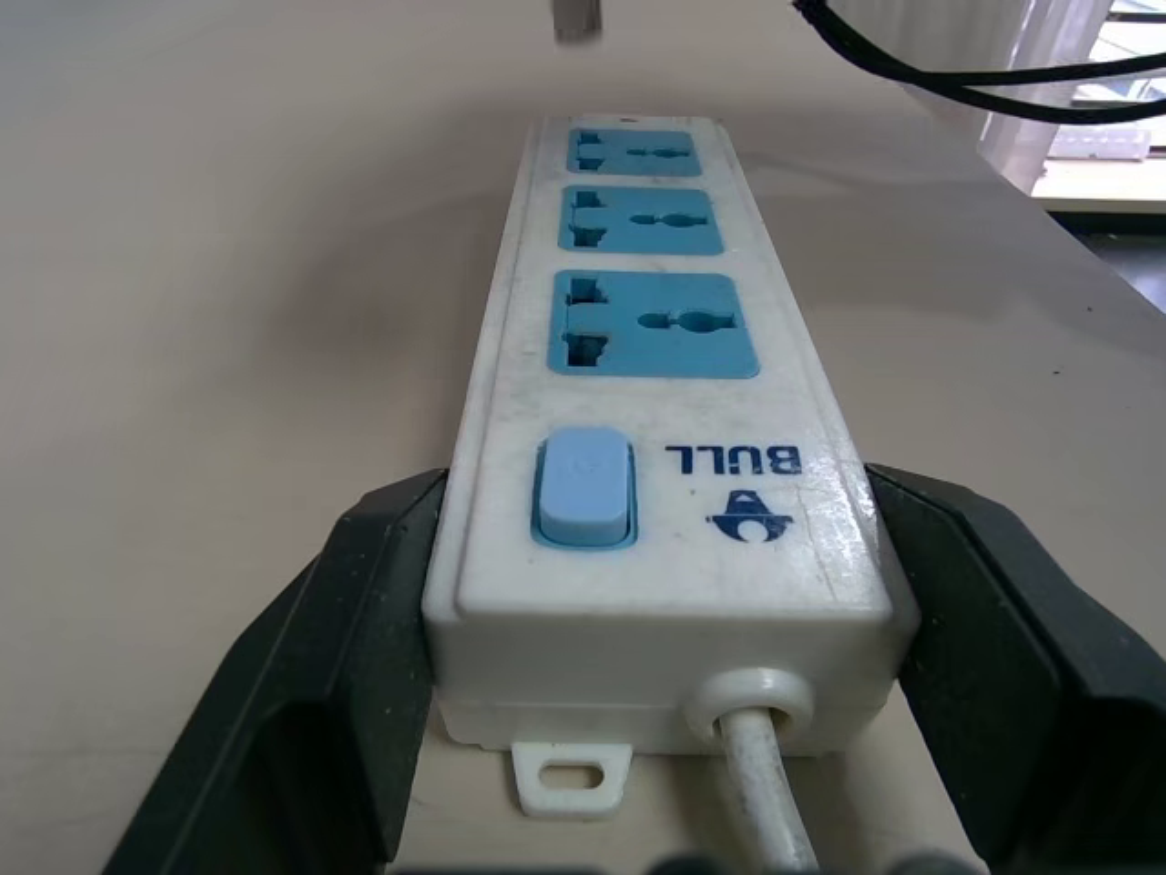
Which should you avoid if you want the larger object, the blue switch or the power strip?
[A] the blue switch
[B] the power strip
Answer: A
When grasped by the same hand, would the blue switch stick out further from the fingers than the power strip?
[A] no
[B] yes
Answer: A
